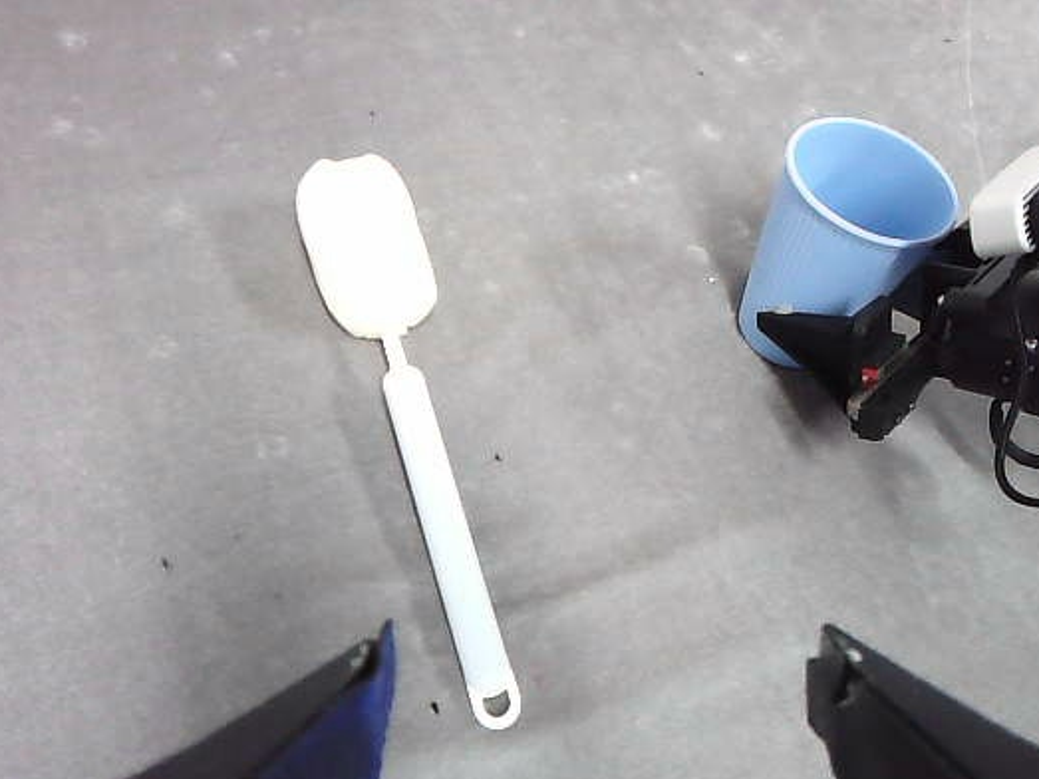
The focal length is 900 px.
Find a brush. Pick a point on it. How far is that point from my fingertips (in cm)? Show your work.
Where the fingertips would meet: pixel (614, 692), depth ~ 12.3 cm
Brush: pixel (424, 466), depth ~ 38.9 cm
Ahead = object depth - fingertip depth = 38.9 - 12.3 = 26.6 cm
Right of the fingertips ~ -8.0 cm
Down from the fingertips ~ -3.4 cm
Straight-line distance = sqrt(ahead**2 + right**2 + down**2) = sqrt(26.6**2 + (-8.0)**2 + (-3.4)**2) = 28.0 cm
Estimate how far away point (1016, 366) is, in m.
0.364
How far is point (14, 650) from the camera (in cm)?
33.8
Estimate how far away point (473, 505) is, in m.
0.410
